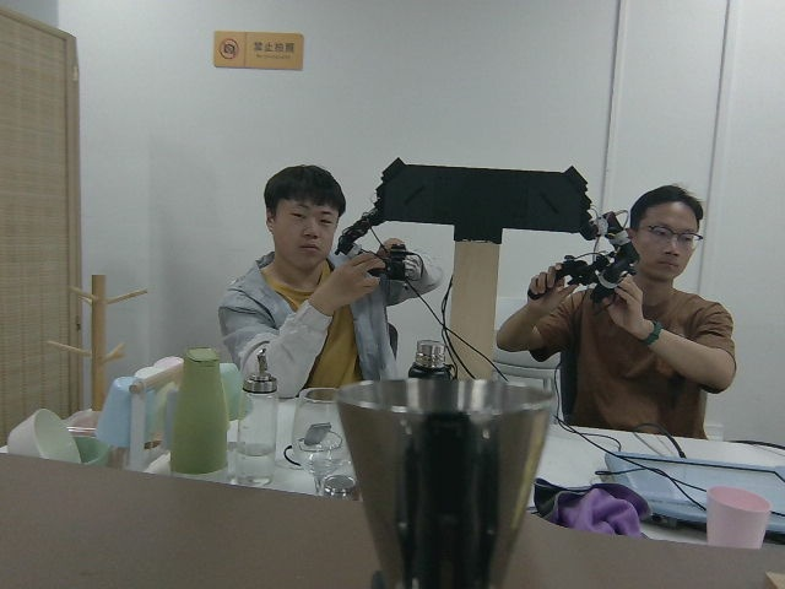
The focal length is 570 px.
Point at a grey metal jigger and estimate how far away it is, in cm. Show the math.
Location: (445, 450)
Opposite edges: (359, 484), (531, 484)
Apparent size = 531 - 359 = 172 px
Actual size ≈ 4.3 cm
Depth = focal length · actual size / apparent size = 570 · 4.3 / 172 = 14.2 cm
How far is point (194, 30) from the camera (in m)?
2.50
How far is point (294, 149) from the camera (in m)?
2.51
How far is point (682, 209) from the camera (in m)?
1.49
